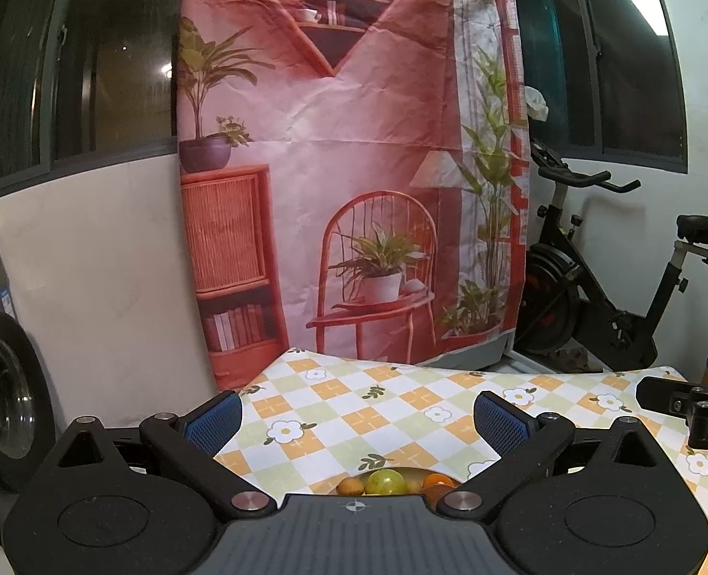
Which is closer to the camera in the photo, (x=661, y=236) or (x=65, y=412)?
(x=65, y=412)

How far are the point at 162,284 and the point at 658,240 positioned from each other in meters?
1.901

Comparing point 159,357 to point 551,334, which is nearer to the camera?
point 159,357

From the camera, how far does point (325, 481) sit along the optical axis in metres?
0.411

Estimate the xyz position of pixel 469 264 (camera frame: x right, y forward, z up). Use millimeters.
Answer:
(418, 1263, 86)

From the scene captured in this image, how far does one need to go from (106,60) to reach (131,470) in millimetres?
1465

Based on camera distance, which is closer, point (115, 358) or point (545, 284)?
point (115, 358)

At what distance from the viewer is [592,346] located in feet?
4.159

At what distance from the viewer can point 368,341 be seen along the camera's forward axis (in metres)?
1.118

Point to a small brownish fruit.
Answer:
(350,486)

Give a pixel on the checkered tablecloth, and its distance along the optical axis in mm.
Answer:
[388, 418], 538 mm

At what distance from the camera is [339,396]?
0.599 metres

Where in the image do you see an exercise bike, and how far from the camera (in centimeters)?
(601,299), 113.1 centimeters

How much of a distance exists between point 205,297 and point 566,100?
6.476 ft

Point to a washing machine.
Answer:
(1, 394)

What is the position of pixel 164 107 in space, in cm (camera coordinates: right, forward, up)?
(-64.8, 101.2, 62.9)

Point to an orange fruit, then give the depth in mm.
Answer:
(436,481), 361 mm

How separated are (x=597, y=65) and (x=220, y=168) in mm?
1819

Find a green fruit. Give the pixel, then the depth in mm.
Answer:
[386,481], 355 mm

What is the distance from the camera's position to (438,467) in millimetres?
426

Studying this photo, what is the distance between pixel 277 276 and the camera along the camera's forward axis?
0.919 metres

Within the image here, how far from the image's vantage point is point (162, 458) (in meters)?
0.073

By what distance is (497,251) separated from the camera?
1314 millimetres
